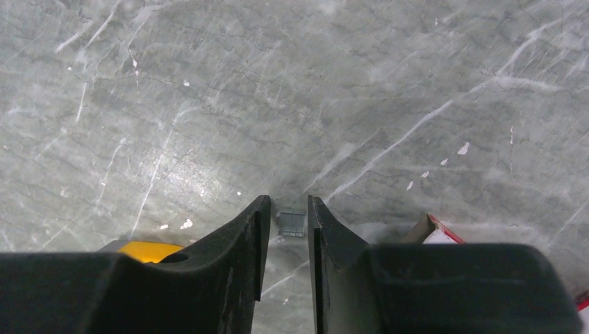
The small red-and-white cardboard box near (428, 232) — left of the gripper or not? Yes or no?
No
